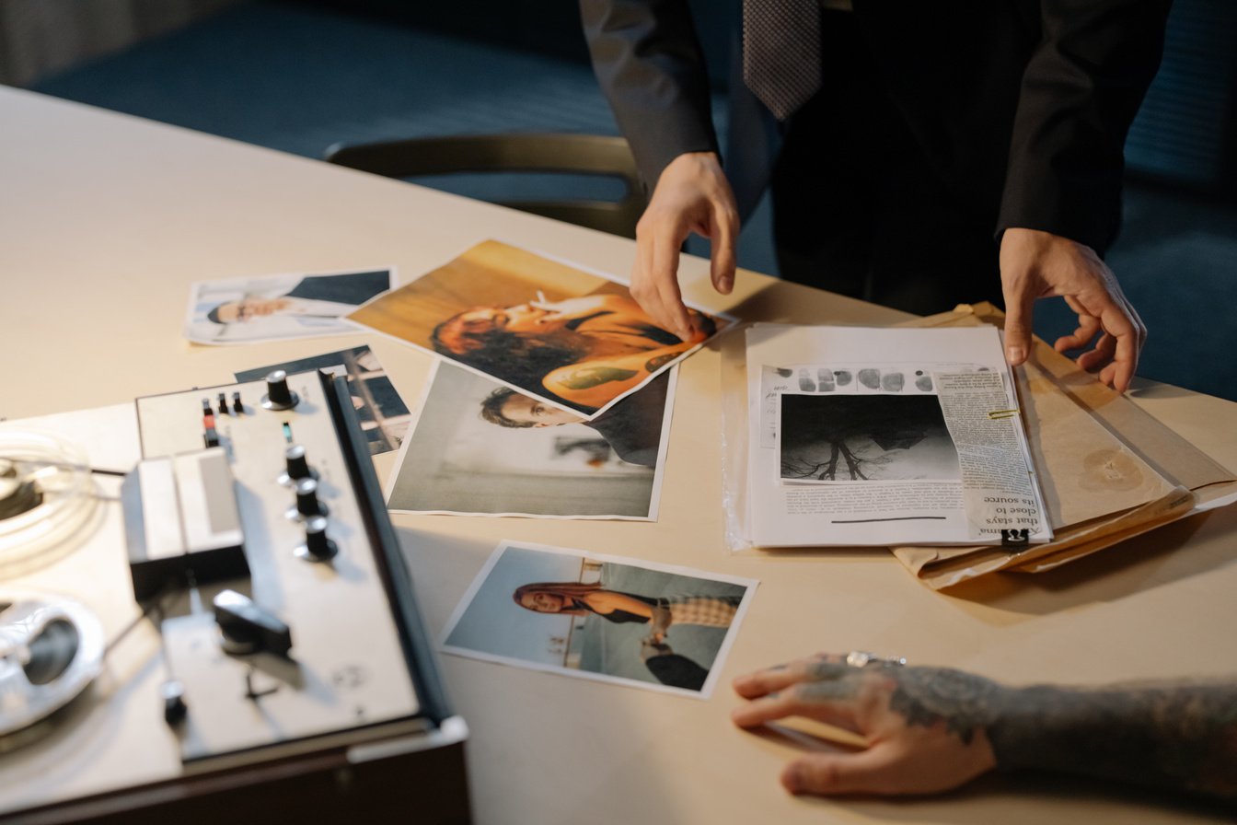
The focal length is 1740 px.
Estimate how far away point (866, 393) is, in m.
1.305
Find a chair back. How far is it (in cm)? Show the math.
Location: (517, 159)
Opposite edges: (327, 150), (641, 187)
Apparent size = √((641 - 327)² + (187 - 150)²) = 316 px
Physical size ≈ 32.4 cm
Depth = focal length × physical size / apparent size = 1740 × 32.4 / 316 = 178.4 cm
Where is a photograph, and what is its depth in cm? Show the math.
Location: (535, 325)
Opposite edges: (356, 310), (690, 352)
Apparent size = √((690 - 356)² + (352 - 310)²) = 337 px
Physical size ≈ 27.5 cm
Depth = focal length × physical size / apparent size = 1740 × 27.5 / 337 = 142.0 cm
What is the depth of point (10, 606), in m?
0.993
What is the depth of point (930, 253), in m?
1.730
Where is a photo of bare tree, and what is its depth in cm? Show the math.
Location: (865, 439)
Opposite edges: (779, 435), (953, 443)
Apparent size = √((953 - 779)² + (443 - 435)²) = 174 px
Physical size ≈ 12.6 cm
Depth = focal length × physical size / apparent size = 1740 × 12.6 / 174 = 126.0 cm
